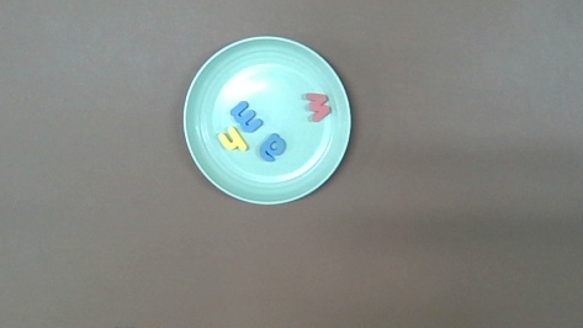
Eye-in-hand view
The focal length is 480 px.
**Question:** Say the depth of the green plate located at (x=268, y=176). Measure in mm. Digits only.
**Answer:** 595

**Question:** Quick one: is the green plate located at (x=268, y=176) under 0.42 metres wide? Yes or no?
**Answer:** yes

